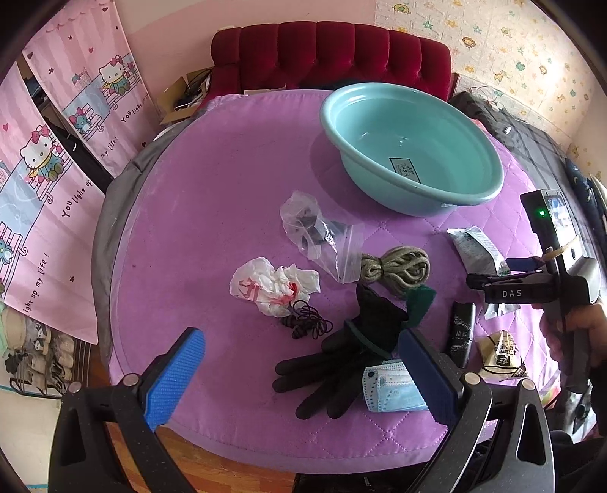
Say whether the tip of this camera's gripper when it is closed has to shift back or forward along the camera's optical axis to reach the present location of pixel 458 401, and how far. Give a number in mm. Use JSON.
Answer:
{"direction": "back", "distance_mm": 75}

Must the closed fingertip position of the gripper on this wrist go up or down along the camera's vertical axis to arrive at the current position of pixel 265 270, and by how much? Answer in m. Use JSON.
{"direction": "up", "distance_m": 0.028}

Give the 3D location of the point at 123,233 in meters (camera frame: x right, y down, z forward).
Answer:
(-0.283, -0.046, 0.296)

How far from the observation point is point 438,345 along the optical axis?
22.3 centimetres

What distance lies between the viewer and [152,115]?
1.070m

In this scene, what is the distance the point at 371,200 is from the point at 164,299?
0.307 meters

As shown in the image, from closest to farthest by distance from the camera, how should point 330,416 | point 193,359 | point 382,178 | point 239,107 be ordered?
point 193,359 < point 330,416 < point 382,178 < point 239,107

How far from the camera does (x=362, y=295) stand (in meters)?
0.209

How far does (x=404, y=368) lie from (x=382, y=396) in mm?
39

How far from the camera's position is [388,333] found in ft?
0.642

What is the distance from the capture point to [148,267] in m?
0.276

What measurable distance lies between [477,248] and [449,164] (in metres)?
0.171

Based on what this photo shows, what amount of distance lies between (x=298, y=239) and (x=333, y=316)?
0.094 meters

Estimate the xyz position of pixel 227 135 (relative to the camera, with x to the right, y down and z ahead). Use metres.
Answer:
(-0.135, -0.237, 0.376)

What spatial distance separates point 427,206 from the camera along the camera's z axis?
0.781ft

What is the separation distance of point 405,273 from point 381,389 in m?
0.128

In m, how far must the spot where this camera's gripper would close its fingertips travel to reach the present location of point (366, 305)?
0.098

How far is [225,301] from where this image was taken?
0.258 meters

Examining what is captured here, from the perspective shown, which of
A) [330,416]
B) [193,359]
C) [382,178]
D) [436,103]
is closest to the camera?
[193,359]

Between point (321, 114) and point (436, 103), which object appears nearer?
point (321, 114)

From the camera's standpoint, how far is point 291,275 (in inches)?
9.18

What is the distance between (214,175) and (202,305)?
0.207 meters

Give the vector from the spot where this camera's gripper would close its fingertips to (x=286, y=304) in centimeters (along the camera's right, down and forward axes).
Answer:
(-1.3, 0.6, 9.4)

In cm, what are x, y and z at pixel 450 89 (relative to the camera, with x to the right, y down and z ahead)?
(92.8, -105.9, 89.9)

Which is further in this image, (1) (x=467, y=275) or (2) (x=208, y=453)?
(1) (x=467, y=275)

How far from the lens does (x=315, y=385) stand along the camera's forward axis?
0.216m

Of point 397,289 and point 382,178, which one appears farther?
point 397,289
